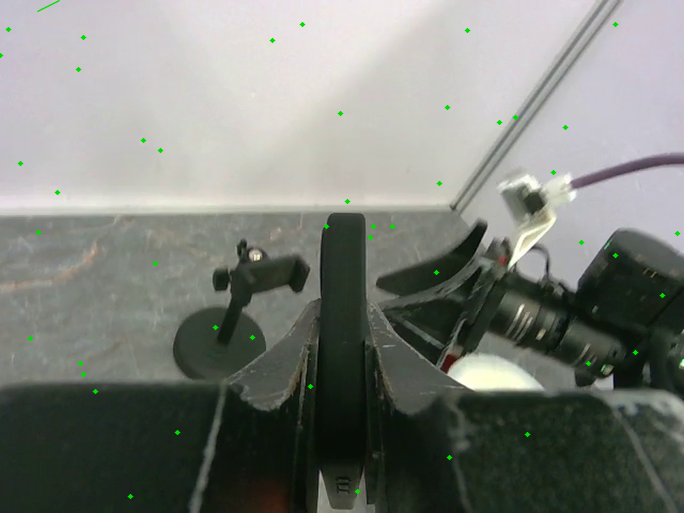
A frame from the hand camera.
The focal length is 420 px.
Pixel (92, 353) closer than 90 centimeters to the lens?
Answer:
Yes
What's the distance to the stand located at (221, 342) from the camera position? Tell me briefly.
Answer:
Roughly 51 centimeters from the viewpoint.
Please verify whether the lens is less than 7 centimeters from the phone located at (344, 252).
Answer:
No
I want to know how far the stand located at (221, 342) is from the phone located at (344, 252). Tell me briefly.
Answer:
My estimate is 43 centimeters.
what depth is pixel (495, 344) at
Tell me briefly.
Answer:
I'd say 74 centimeters.
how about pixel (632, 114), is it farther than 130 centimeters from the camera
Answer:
No
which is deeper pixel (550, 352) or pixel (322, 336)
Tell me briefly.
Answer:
Pixel (550, 352) is farther.
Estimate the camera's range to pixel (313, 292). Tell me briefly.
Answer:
66 centimeters.
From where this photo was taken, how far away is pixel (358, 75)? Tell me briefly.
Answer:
Somewhere near 65 centimeters.
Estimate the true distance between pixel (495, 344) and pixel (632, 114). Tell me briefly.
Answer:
47 centimeters
